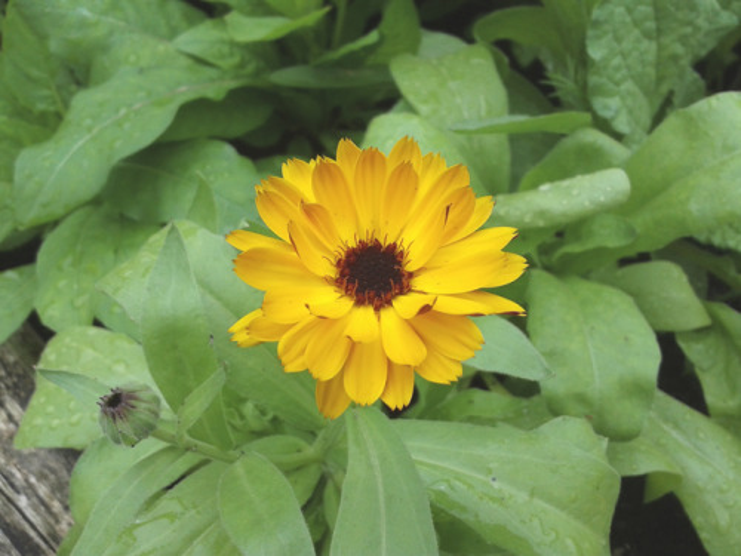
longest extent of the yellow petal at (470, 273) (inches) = 1
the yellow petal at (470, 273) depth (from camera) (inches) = 9
